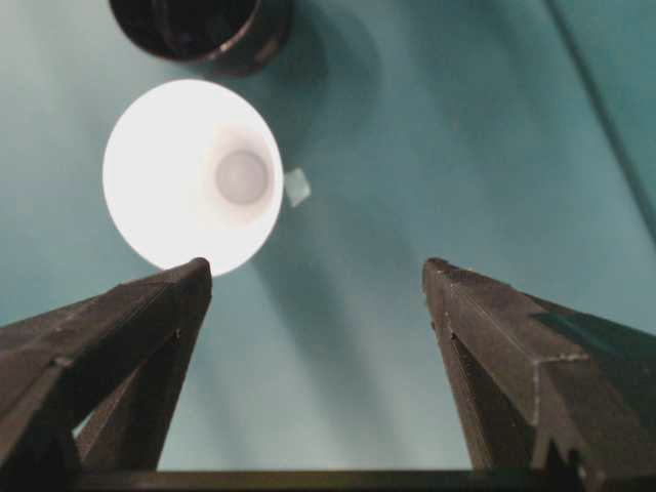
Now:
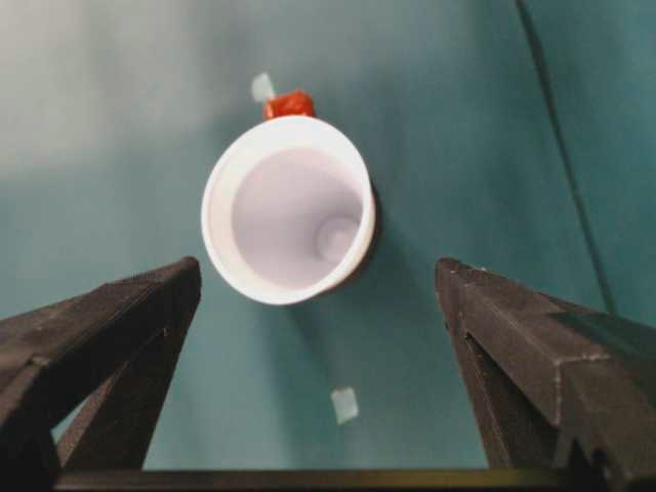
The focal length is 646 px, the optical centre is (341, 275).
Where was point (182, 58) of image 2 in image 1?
out of view
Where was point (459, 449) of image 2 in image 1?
[426, 211]
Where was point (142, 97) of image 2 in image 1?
out of view
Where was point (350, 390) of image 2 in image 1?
[299, 170]
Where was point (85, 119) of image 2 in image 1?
out of view
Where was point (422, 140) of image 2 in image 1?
out of view
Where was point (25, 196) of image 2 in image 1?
out of view
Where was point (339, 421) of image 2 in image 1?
[295, 206]
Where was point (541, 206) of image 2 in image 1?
out of view
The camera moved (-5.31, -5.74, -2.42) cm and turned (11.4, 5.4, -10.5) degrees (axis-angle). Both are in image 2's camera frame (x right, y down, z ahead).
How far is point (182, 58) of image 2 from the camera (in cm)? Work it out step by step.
Same point in image 1: out of view, so can't triangulate
Depth by eye ≈ 37.5 cm
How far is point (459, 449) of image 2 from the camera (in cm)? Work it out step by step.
Same point in image 1: (426, 211)
Lens distortion: small
Corrected for the turn = (426, 211) rotated by (-11.4, -5.4, 10.5) degrees = (363, 350)
Parallax in y = 350 − 449 = -99 px
Pixels from centre = 350 − 275 = 75 px
Depth = (focal length × move down − pixels from centre × move ahead) / parallax = (646 × (-5.74) − 75 × (-2.42)) / (-99) = (-3708.04 − (-181.5)) / (-99) = -3526.54 / (-99) = 35.6 cm
